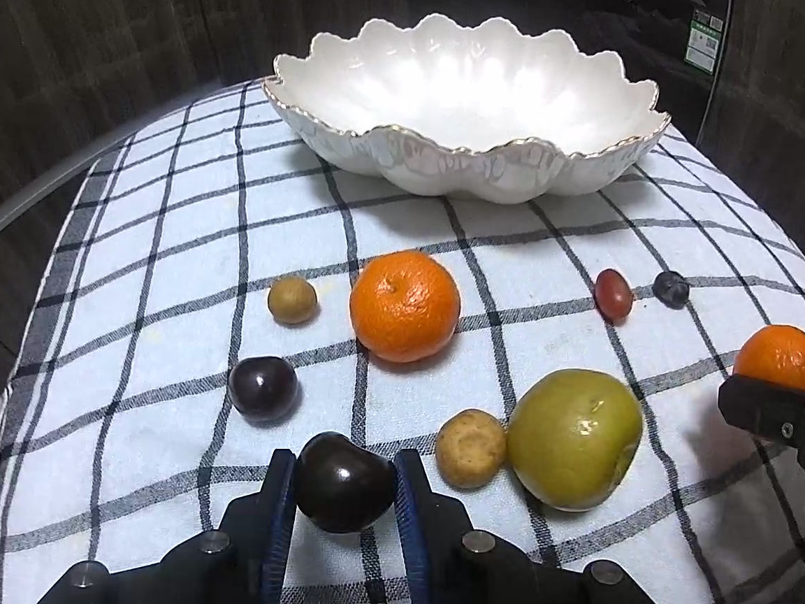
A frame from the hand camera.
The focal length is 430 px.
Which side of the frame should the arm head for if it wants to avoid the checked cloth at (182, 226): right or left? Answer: right
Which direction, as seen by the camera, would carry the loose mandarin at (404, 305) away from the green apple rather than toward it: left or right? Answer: left
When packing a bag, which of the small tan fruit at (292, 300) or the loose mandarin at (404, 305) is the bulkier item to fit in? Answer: the loose mandarin
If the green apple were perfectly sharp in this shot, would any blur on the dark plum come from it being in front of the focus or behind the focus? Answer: behind the focus
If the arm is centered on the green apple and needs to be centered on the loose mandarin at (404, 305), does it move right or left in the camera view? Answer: left
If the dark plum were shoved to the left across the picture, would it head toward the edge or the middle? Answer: the edge
